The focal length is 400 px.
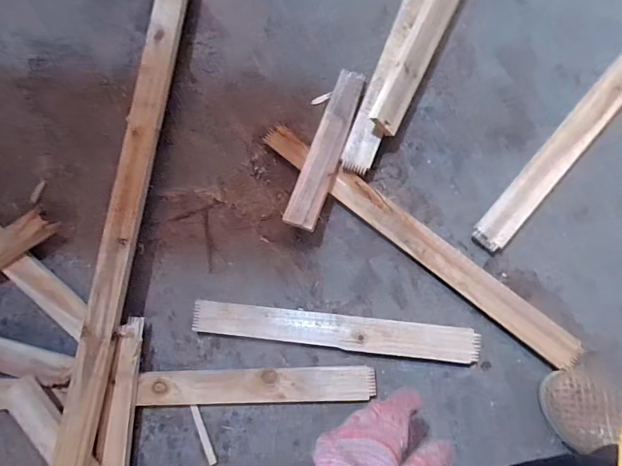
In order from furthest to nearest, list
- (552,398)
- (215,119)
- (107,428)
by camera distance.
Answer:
(215,119)
(107,428)
(552,398)

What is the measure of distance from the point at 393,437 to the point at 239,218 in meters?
0.342

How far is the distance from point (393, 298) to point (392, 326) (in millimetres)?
37

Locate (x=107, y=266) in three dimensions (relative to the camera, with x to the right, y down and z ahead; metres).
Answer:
(-0.260, 0.043, 0.511)

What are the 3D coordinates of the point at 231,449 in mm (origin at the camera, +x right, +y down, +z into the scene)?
(-101, 275, 507)

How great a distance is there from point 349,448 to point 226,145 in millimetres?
417

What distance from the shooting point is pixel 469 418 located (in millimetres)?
482

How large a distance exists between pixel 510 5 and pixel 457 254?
1.138ft

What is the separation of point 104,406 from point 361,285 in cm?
35.3

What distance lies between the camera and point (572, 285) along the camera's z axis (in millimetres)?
486

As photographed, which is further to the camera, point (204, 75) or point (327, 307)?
point (204, 75)

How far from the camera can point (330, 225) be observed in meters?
0.532

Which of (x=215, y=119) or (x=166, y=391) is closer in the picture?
(x=166, y=391)

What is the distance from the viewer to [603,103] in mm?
487

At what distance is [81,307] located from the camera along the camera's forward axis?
0.541m

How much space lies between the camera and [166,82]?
565 mm

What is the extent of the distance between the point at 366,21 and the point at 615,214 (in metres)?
0.413

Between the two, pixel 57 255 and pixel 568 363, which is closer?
pixel 568 363

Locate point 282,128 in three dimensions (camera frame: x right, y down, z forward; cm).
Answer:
(-3.9, -14.4, 54.9)

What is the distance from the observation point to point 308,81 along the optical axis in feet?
1.863

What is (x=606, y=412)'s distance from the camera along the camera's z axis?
0.434 m

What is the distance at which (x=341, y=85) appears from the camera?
0.540m

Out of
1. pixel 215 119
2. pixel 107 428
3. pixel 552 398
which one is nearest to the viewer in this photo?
pixel 552 398
